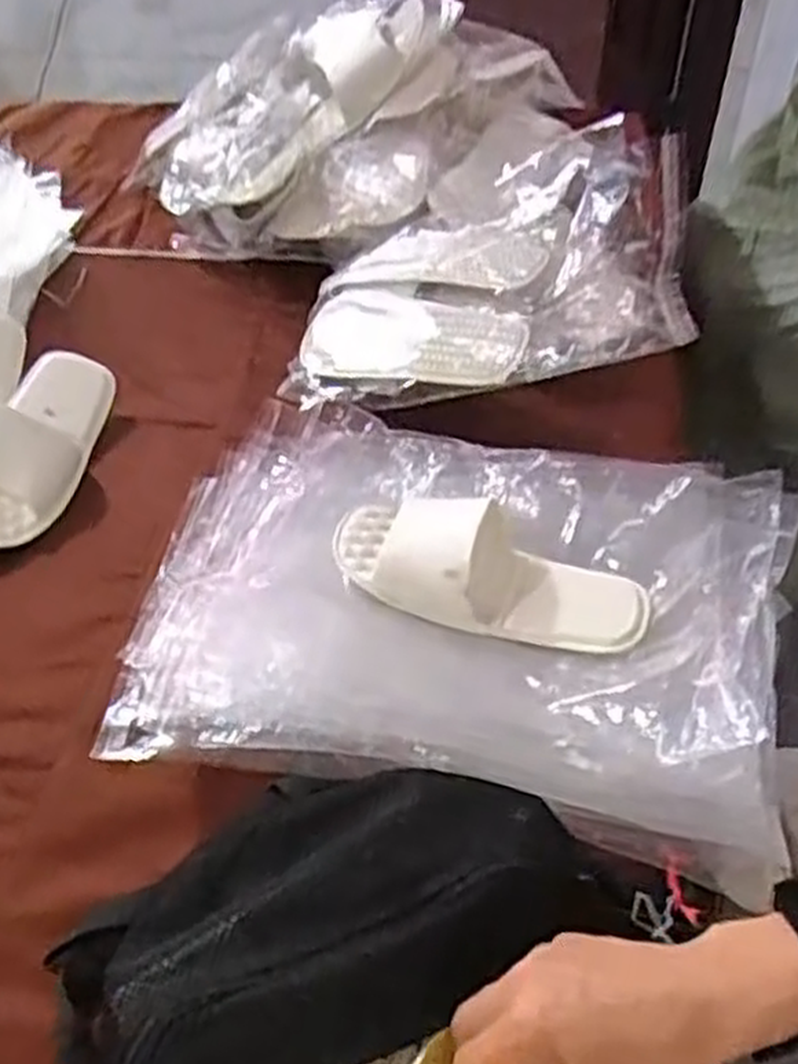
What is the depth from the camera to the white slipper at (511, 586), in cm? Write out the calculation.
Opposite edges: (336, 532), (651, 604)
True span across the line of sight ~ 23.6 cm
Span in the image = sqrt((651 - 336)**2 + (604 - 532)**2) = 323 px
Focal length ~ 980 px
Depth = focal length * true span / span in the image = 980 * 23.6 / 323 = 71.6 cm
